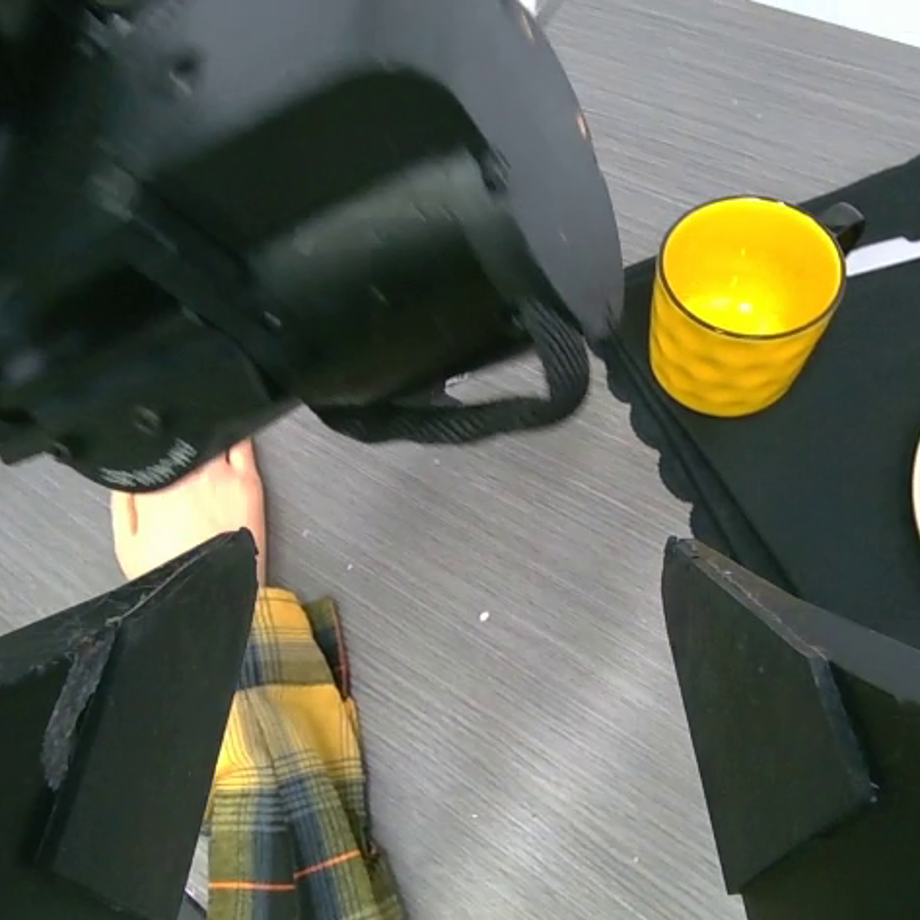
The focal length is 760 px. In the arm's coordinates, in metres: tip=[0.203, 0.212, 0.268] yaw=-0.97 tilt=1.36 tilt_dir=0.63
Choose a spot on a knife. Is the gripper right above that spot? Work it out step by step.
Knife: at (874, 257)
Going straight down, the gripper lands at: (537, 742)
Offset right in the image ≈ 0.214 m
Offset up in the image ≈ 0.273 m
Image right, in the arm's axes = (cos(yaw), sin(yaw)) = (cos(-0.97), sin(-0.97)) = (0.565, -0.825)
Image up, in the arm's axes = (-sin(yaw), cos(yaw)) = (0.825, 0.565)
Move = offset right · image right + offset up · image up = 0.214 · (0.565, -0.825) + 0.273 · (0.825, 0.565) = (0.346, -0.022) m
New position = tip + move = (0.203, 0.212) + (0.346, -0.022) = (0.549, 0.190) m
Length of the move = √(0.346² + (-0.022)²) = 0.347 m
Lined up (within 0.02 m)? 0.347 ≥ 0.02, so no
